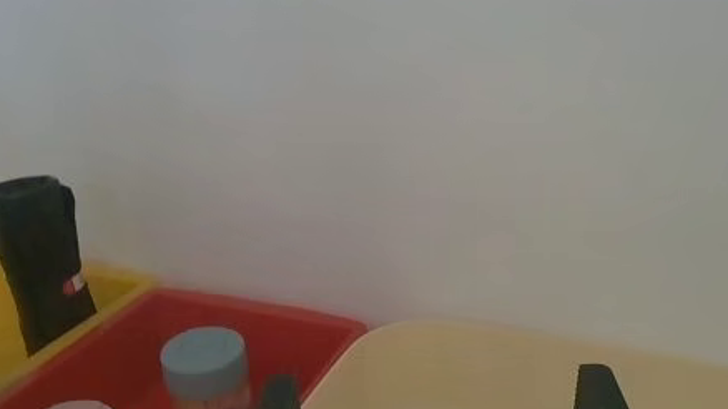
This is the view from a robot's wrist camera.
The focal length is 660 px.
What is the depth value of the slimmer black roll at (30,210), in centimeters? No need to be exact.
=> Looks like 41 centimeters.
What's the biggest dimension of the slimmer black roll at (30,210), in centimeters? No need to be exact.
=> Estimated 11 centimeters.
